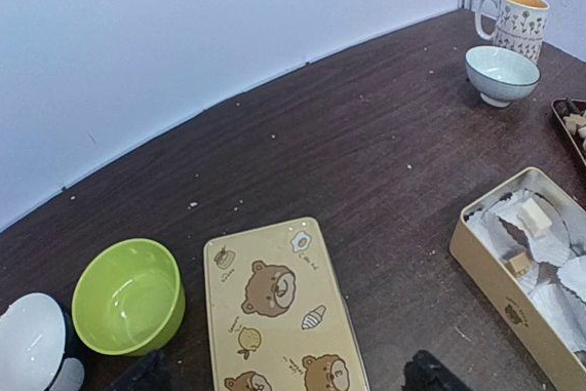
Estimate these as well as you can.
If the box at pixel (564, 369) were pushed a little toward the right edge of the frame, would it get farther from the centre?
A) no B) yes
B) yes

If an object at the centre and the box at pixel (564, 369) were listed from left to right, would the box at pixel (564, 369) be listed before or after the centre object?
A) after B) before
A) after

